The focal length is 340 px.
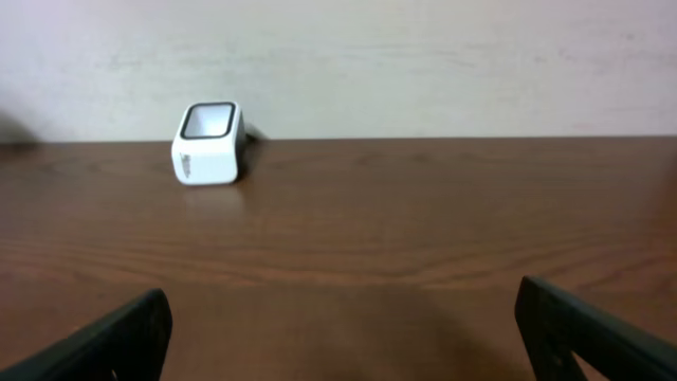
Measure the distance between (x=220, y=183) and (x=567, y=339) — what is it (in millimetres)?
469

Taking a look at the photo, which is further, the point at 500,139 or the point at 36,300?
the point at 500,139

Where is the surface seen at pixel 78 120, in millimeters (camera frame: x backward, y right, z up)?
(-634, -478, 128)

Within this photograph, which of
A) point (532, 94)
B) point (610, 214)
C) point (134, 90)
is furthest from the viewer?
point (134, 90)

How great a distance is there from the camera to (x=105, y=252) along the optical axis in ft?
1.227

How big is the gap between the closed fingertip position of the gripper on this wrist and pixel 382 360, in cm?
18.7

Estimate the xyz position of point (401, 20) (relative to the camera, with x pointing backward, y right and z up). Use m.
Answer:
(-0.503, 0.097, 0.248)

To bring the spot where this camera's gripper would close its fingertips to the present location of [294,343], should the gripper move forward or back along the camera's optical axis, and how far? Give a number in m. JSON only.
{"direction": "forward", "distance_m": 0.175}

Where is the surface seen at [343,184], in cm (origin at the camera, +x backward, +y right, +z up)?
(-47.4, 1.1, 0.6)

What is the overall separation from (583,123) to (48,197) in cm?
83.1

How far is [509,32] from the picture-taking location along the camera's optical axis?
501 mm

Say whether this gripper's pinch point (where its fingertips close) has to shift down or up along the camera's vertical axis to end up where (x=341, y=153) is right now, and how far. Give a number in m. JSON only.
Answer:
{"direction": "up", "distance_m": 0.091}

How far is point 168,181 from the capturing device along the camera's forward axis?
506 mm

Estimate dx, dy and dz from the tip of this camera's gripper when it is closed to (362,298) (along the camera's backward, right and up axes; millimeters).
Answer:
(-210, 24, -63)

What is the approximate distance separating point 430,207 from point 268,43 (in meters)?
0.353

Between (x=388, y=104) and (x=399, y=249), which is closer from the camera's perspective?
(x=399, y=249)

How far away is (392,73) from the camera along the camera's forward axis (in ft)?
1.785

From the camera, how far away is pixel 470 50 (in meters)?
0.517

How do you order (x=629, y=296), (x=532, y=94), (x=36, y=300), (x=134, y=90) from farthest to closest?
(x=134, y=90) > (x=532, y=94) > (x=36, y=300) > (x=629, y=296)

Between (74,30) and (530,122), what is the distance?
2.496 ft

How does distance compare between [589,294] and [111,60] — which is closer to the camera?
[589,294]

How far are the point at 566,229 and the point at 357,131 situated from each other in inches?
13.61

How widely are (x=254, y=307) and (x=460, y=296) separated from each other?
0.182 meters

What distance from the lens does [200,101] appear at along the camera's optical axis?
594mm

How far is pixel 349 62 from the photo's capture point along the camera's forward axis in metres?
0.541

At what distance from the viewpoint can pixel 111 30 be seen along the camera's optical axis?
0.544m

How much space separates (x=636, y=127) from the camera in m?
0.559
